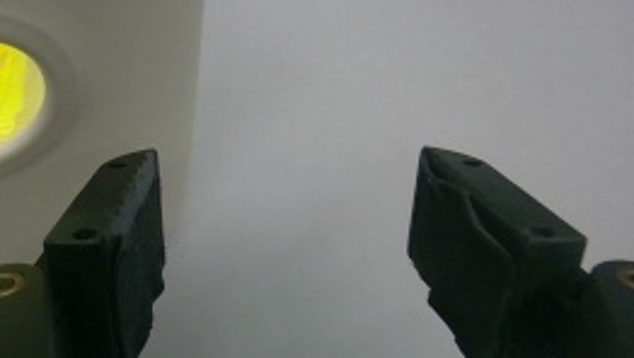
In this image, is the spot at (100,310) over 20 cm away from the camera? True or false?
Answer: false
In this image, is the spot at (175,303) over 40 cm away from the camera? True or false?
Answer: false
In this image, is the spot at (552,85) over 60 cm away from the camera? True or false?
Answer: false
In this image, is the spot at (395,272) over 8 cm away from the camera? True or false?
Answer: true
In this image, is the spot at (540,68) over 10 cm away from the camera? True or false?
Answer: true
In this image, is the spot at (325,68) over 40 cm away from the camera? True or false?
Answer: false
